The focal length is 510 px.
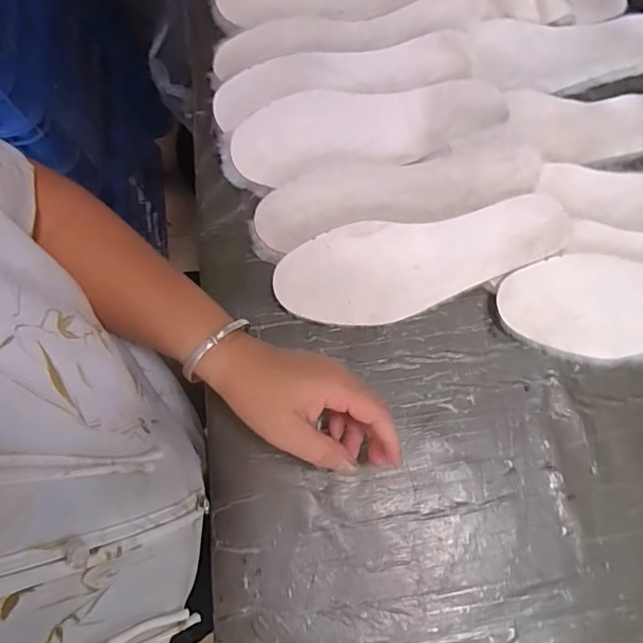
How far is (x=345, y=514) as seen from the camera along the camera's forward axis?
0.413m

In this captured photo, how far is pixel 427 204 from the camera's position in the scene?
483 mm

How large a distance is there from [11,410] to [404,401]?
296 millimetres

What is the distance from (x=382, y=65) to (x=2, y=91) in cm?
51.0

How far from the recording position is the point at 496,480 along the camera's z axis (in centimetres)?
41.8

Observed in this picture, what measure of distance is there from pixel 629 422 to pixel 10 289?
18.36 inches

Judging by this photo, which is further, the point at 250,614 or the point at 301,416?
the point at 250,614

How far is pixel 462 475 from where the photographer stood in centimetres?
42.0

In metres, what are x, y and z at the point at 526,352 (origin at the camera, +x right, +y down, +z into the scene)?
(0.188, 0.028, 0.452)

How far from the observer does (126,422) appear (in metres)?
0.304

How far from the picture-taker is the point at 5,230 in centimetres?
26.5

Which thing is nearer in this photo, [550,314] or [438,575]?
[438,575]

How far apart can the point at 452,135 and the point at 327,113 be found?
0.121 meters

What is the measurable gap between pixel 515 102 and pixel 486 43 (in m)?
0.069

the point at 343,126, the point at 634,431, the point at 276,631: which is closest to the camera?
the point at 276,631

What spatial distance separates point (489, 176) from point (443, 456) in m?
0.263

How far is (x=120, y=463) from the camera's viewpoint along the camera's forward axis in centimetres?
28.9

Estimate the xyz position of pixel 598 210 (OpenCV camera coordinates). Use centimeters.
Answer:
(27.0, -10.7, 47.9)

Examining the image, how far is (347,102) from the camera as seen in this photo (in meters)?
0.494

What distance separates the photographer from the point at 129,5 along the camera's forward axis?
1.062 meters

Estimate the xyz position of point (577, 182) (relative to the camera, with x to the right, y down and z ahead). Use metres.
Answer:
(0.250, -0.135, 0.481)

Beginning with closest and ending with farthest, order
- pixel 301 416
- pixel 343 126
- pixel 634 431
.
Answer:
1. pixel 301 416
2. pixel 634 431
3. pixel 343 126

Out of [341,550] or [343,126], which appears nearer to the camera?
[341,550]
